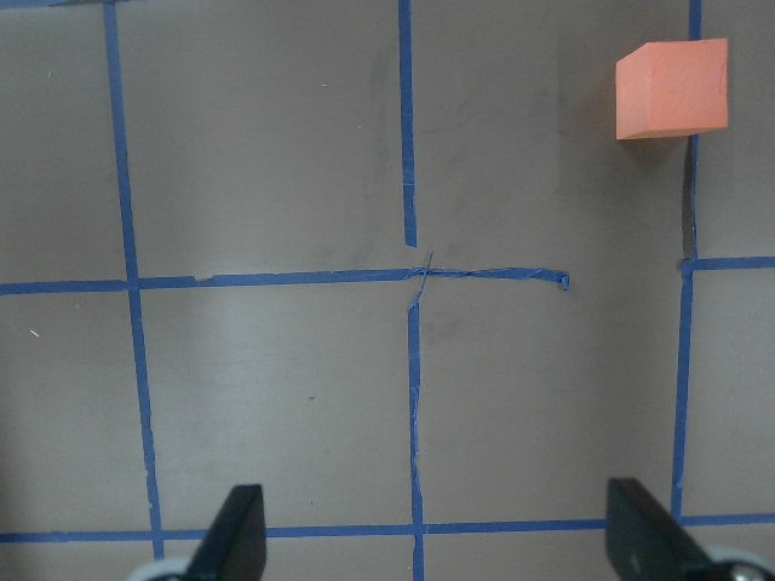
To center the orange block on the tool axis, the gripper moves 18.8 centimeters right and 18.1 centimeters up.
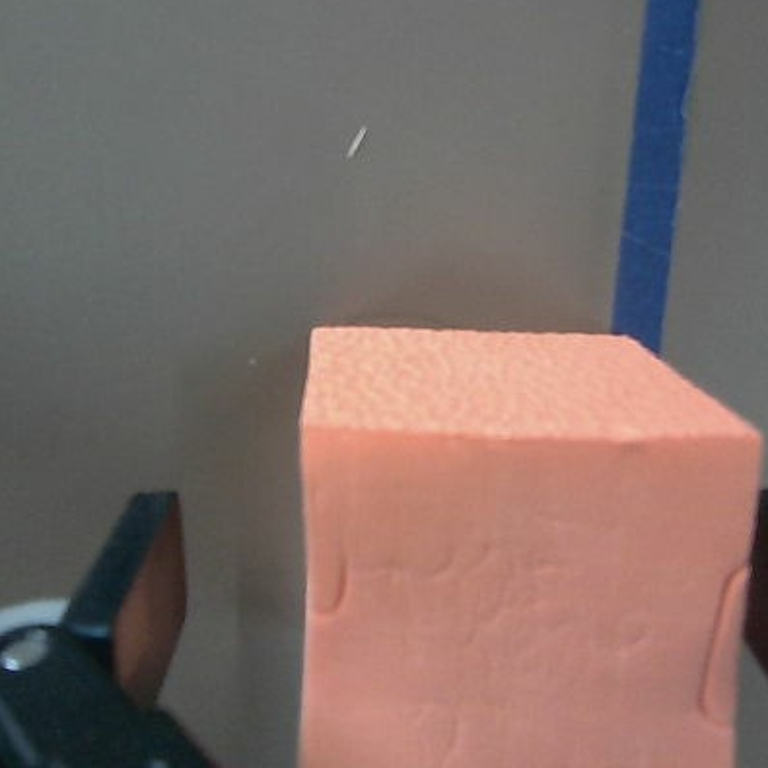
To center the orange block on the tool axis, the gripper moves 0.8 centimeters right and 2.3 centimeters up.
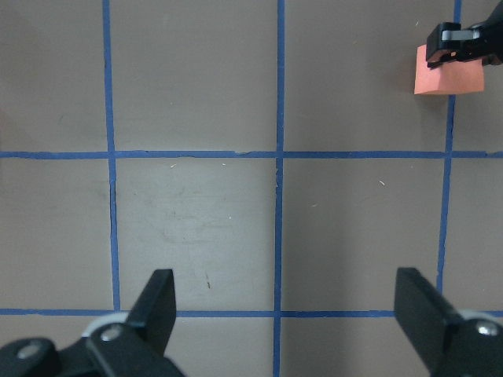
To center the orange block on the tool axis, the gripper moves 22.3 centimeters right and 10.9 centimeters up.
